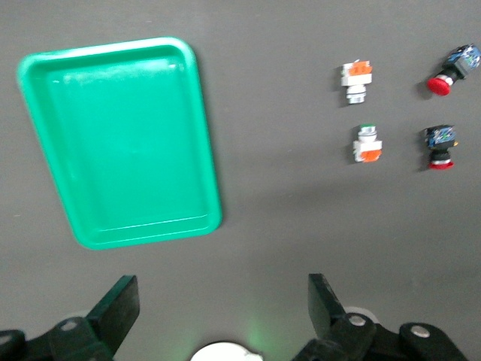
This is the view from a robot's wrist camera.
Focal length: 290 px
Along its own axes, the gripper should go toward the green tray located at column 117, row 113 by 19.8cm left and 15.1cm up.
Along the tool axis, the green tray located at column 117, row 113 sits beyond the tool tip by 33.1cm.
